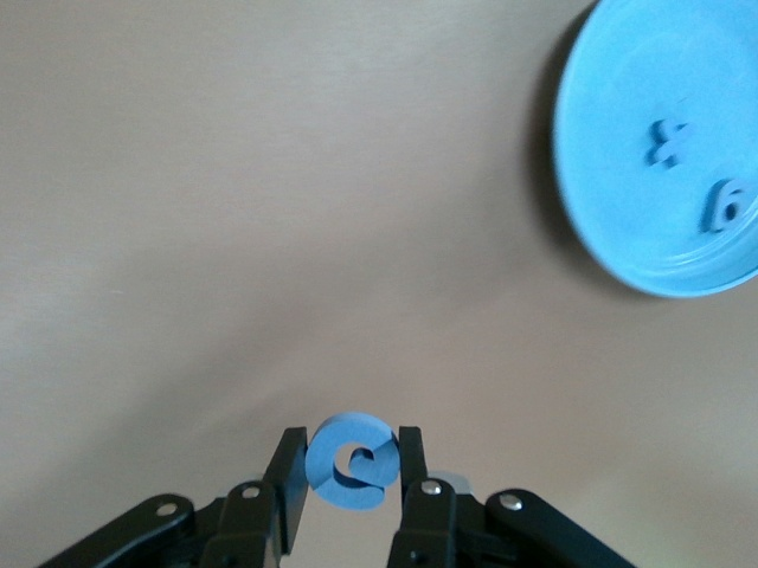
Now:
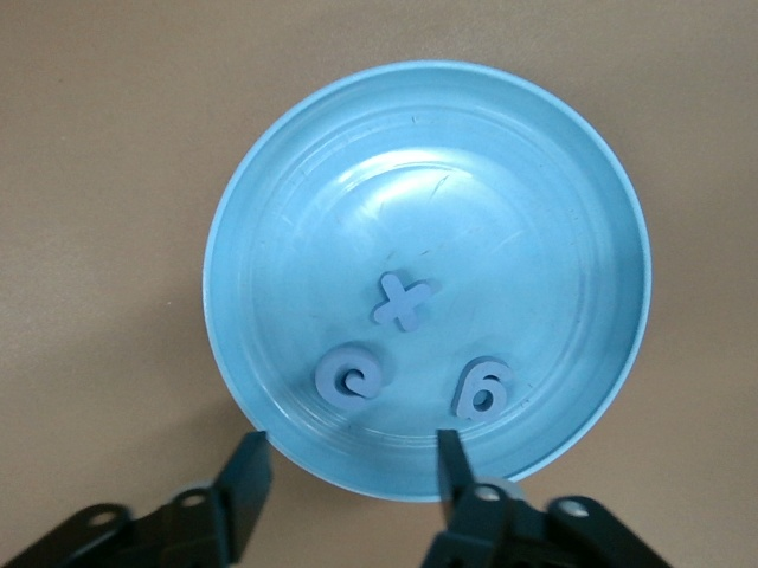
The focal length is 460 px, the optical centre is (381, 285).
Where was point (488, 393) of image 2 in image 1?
[734, 204]
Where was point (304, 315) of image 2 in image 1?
[600, 168]
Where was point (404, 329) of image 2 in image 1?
[672, 165]
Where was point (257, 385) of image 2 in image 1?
[586, 227]
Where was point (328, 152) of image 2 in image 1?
[614, 26]
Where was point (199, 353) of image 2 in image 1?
[516, 221]
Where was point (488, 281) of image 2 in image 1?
[726, 115]
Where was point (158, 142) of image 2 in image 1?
[471, 43]
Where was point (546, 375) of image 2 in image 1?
out of view
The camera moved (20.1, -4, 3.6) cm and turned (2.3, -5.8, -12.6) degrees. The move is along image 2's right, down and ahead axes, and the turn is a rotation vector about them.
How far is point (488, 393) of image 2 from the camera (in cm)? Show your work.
Match in image 1: (734, 204)
Lens distortion: small
Without the rotation = (734, 204) rotated by (-2.3, 5.8, 12.6) degrees = (821, 307)
Shift in x = 821 - 488 = 333 px
Pixels from centre = 821 - 381 = 440 px
Depth = (focal length * move right - pixels from centre * move ahead) / shift = (460 * 20.1 - 440 * 3.6) / 333 = (9246 - 1584) / 333 = 7662 / 333 = 23.0 cm
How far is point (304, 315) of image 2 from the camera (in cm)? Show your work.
Match in image 1: (600, 168)
Lens distortion: small
Without the rotation = (600, 168) rotated by (-2.3, 5.8, 12.6) degrees = (678, 239)
Shift in x = 678 - 304 = 374 px
Pixels from centre = 678 - 381 = 297 px
Depth = (focal length * move right - pixels from centre * move ahead) / shift = (460 * 20.1 - 297 * 3.6) / 374 = (9246 - 1069.2) / 374 = 8176.8 / 374 = 21.9 cm
